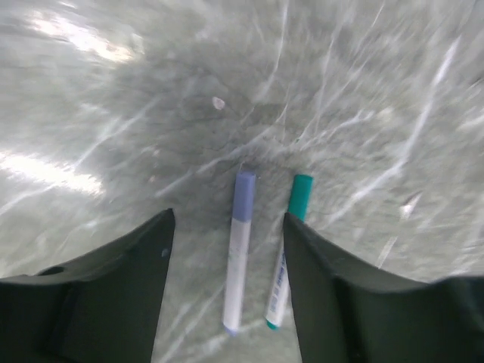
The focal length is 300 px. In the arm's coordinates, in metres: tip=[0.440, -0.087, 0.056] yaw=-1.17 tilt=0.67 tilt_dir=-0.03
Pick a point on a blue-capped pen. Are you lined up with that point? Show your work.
Blue-capped pen: at (240, 253)
Where the gripper would land if lowered vertically: (211, 193)
Error right in the image ≈ 0.019 m
Error up in the image ≈ -0.045 m
Image right, in the arm's axes = (cos(yaw), sin(yaw)) = (cos(-1.17), sin(-1.17)) = (0.390, -0.921)
Image up, in the arm's axes = (-sin(yaw), cos(yaw)) = (0.921, 0.390)
Move = error right × image right + error up × image up = 0.019 × (0.390, -0.921) + (-0.045) × (0.921, 0.390) = (-0.034, -0.035) m
Goal = tip + move = (0.440, -0.087) + (-0.034, -0.035) = (0.406, -0.122) m
Distance to move = √((-0.034)² + (-0.035)²) = 0.049 m
Lined up (within 0.02 m)? 0.049 ≥ 0.02, so no
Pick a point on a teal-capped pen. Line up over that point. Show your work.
Teal-capped pen: at (278, 293)
Where the gripper would land if lowered vertically: (211, 193)
Error right in the image ≈ 0.050 m
Error up in the image ≈ -0.084 m
Image right, in the arm's axes = (cos(yaw), sin(yaw)) = (cos(-1.17), sin(-1.17)) = (0.390, -0.921)
Image up, in the arm's axes = (-sin(yaw), cos(yaw)) = (0.921, 0.390)
Move = error right × image right + error up × image up = 0.050 × (0.390, -0.921) + (-0.084) × (0.921, 0.390) = (-0.058, -0.079) m
Goal = tip + move = (0.440, -0.087) + (-0.058, -0.079) = (0.382, -0.166) m
Distance to move = √((-0.058)² + (-0.079)²) = 0.098 m
Already lined up (within 0.02 m)? 0.098 ≥ 0.02, so no
